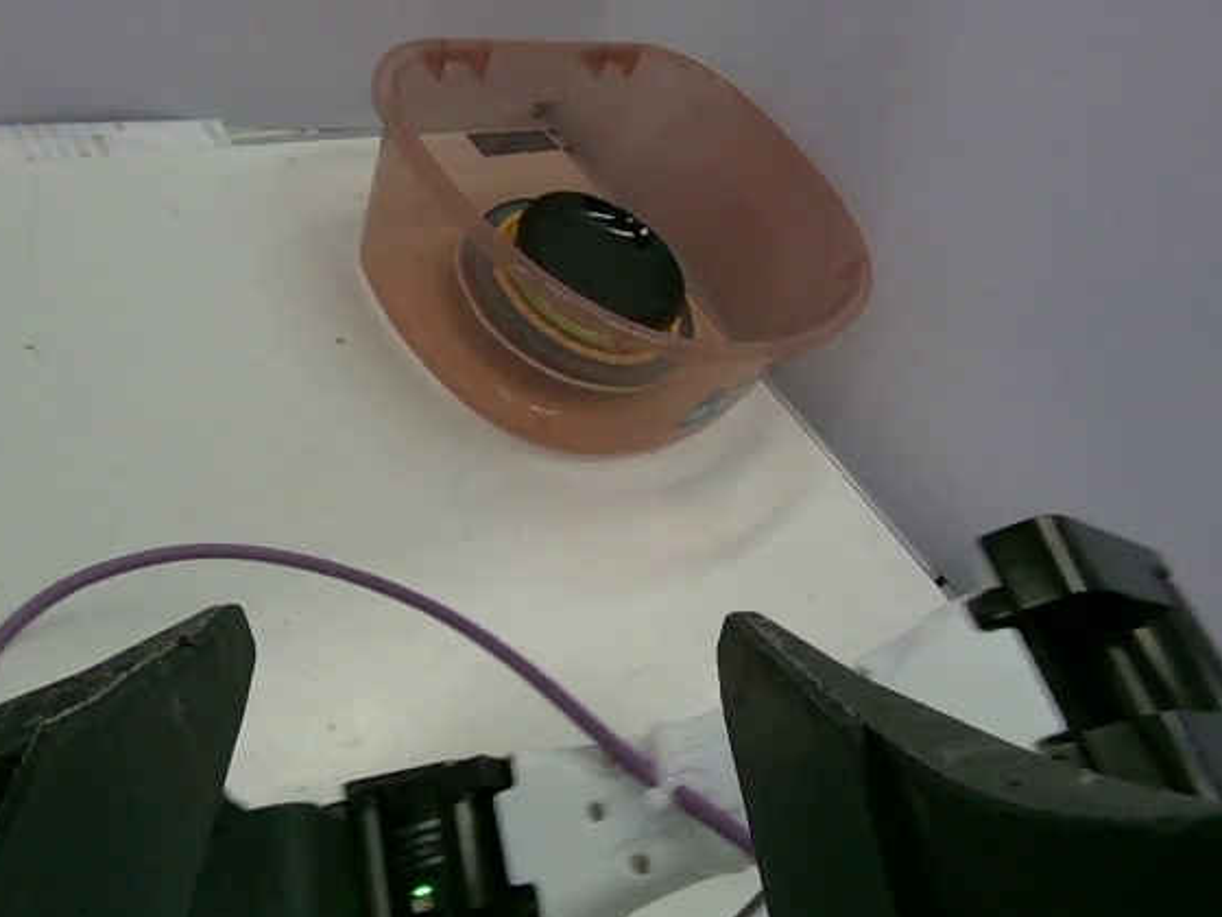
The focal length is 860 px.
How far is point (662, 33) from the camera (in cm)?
84.8
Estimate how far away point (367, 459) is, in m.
0.596
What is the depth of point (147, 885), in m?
0.110
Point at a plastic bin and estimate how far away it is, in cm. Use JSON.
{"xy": [638, 97], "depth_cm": 82.1}
